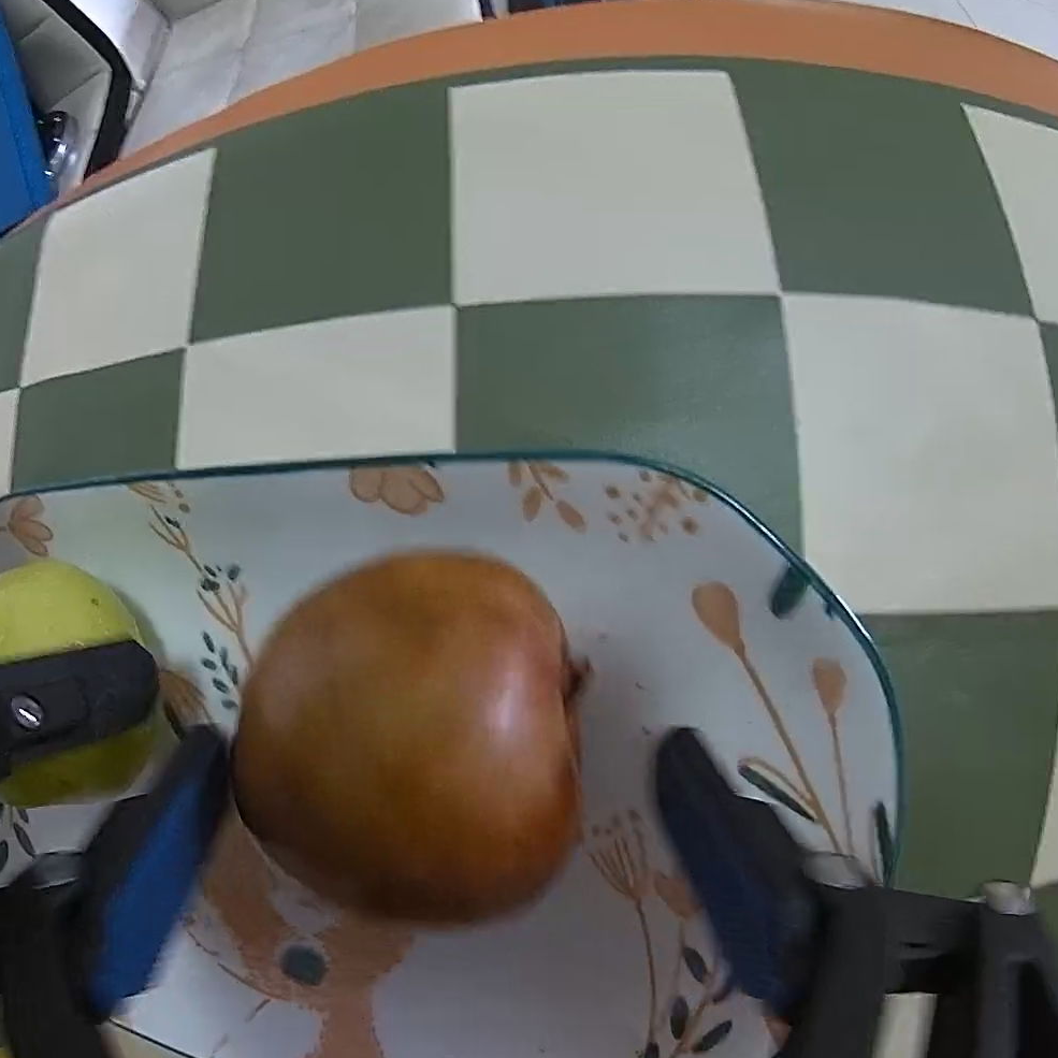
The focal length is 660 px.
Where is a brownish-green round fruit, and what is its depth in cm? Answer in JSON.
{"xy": [405, 743], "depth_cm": 8.6}
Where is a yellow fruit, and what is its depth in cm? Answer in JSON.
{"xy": [35, 608], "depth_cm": 12.9}
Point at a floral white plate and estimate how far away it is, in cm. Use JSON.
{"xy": [584, 1015], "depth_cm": 12.6}
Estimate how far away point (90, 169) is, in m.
0.614
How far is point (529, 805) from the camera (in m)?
0.087
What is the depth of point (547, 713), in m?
0.092
